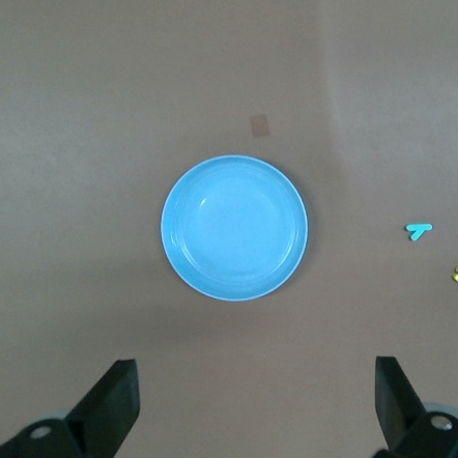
**Question:** camera to the blue plate at column 233, row 217 distance pls
Roughly is fine.
**Answer:** I'd estimate 56 cm.

**Question:** For my lab report, what is the width of the blue plate at column 233, row 217? Roughly is fine.
**Answer:** I'd put it at 20 cm.

